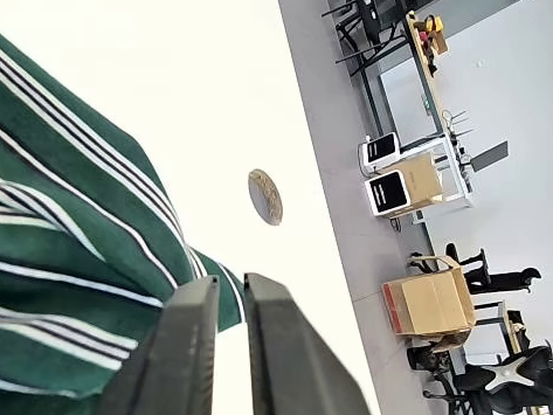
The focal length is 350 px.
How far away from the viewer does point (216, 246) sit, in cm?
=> 27.7 cm
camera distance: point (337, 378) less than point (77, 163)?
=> Yes
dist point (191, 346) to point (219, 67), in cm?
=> 34.0 cm
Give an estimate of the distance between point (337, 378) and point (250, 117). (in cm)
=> 34.5 cm
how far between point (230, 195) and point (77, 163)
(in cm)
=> 15.2 cm
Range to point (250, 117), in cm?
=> 38.1 cm
